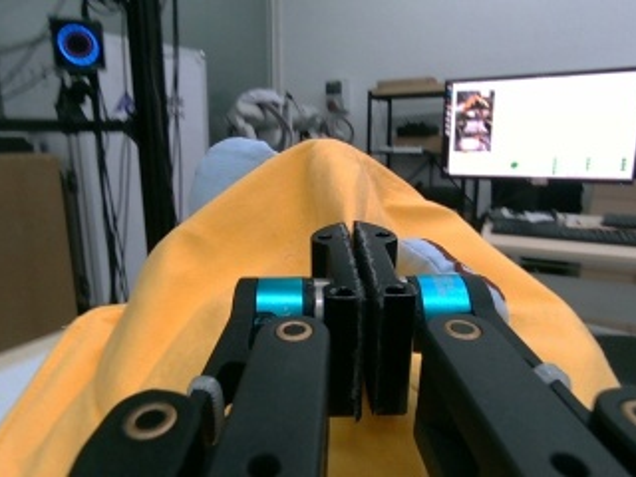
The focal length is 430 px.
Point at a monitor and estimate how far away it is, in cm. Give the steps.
Pixel: (541, 126)
Edge pixels: (545, 74), (545, 177)
Apparent size = 177 − 74 = 103 px
True size ≈ 34.9 cm
Distance = focal length × true size / apparent size = 430 × 34.9 / 103 = 145.7 cm
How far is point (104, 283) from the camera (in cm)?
199.1
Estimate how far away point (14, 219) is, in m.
1.758
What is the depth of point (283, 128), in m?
3.102
